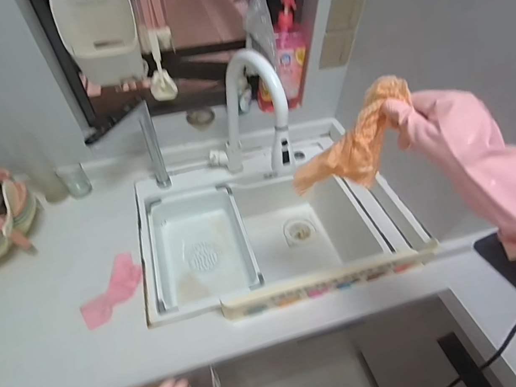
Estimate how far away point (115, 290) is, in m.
0.670
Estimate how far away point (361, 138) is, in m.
0.400
